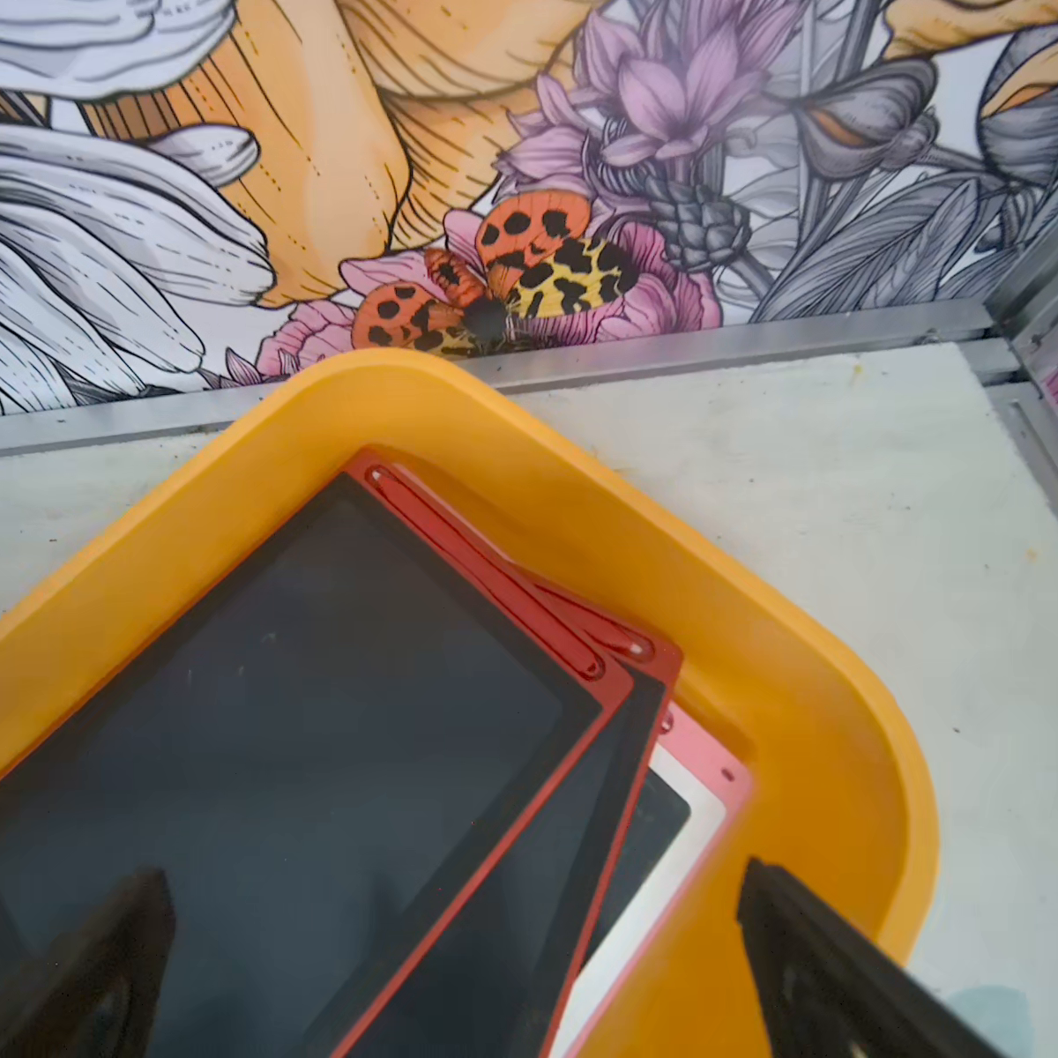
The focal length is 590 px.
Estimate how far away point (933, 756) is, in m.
0.235
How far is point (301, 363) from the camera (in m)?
0.343
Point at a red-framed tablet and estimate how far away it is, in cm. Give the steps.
Pixel: (339, 733)
Edge pixels: (120, 668), (402, 979)
Span in pixels = √((402 - 120)² + (979 - 668)²) = 420 px
Physical span ≈ 14.9 cm
Distance = focal length × physical span / span in pixels = 590 × 14.9 / 420 = 20.9 cm
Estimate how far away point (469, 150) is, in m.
0.252
